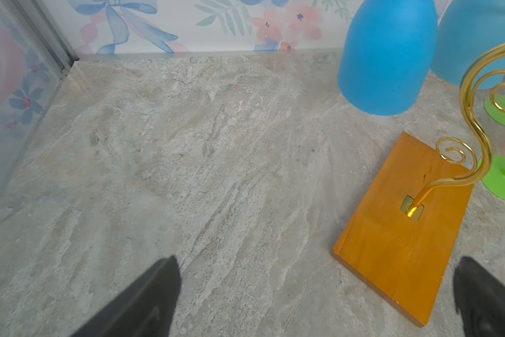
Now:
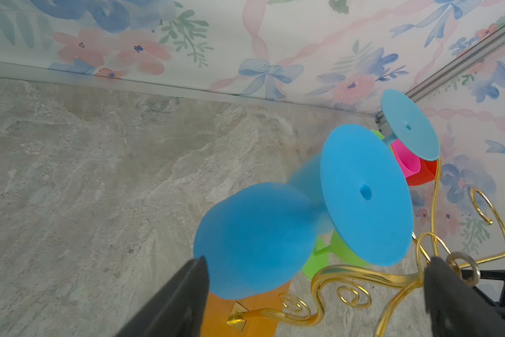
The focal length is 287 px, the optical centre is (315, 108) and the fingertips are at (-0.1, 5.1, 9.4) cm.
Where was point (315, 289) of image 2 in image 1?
[463, 107]
